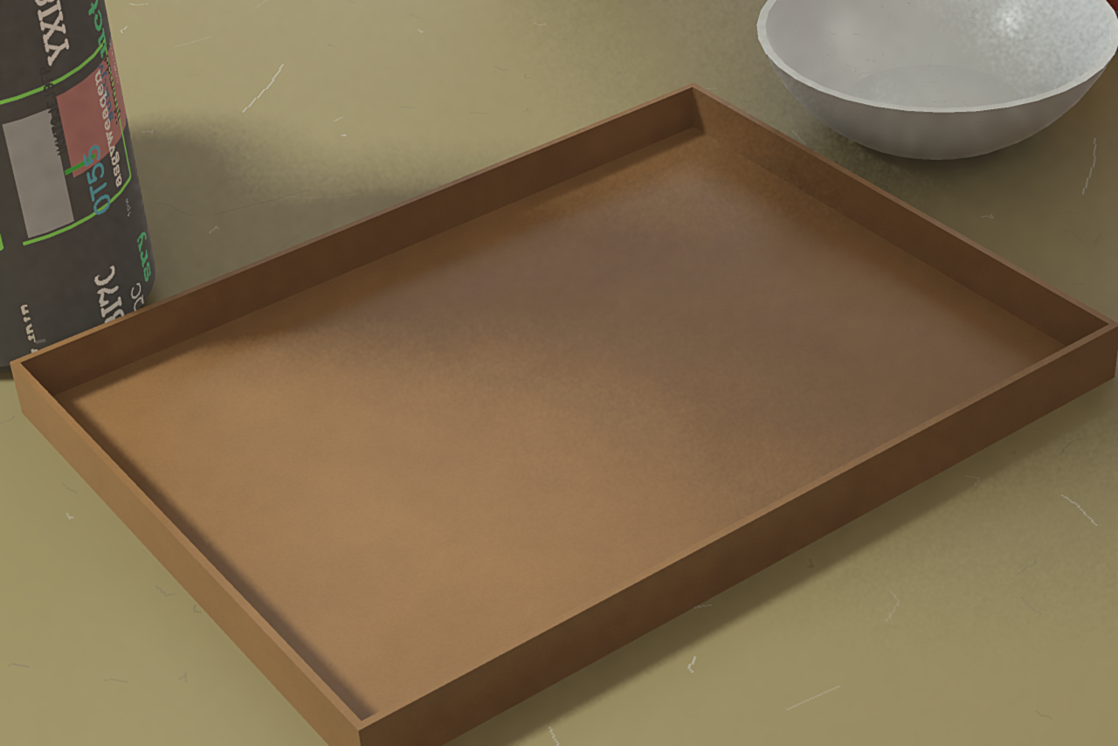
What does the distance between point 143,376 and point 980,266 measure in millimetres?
263

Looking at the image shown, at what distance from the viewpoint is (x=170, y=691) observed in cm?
57.0

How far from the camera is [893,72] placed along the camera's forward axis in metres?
0.812

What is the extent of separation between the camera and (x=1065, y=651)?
56.4cm

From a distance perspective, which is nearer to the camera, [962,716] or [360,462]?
[962,716]

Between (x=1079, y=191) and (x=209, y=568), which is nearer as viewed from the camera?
(x=209, y=568)

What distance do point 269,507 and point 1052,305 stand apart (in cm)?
24.3

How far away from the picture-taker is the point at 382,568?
601 mm

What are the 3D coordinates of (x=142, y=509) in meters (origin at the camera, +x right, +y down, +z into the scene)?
(-0.115, 0.038, 0.607)

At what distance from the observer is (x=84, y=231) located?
0.674m

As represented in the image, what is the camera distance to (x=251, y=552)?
609 mm

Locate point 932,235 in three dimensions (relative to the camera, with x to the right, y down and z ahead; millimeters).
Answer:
(119, -44, 701)

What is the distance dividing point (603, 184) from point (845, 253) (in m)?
0.093

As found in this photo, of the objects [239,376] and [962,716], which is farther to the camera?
[239,376]

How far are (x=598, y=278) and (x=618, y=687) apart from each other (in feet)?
0.613

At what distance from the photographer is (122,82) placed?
33.38 inches

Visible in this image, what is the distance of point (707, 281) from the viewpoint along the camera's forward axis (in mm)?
707

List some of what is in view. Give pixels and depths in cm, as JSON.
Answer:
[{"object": "tray", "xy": [548, 408], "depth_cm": 65.6}]
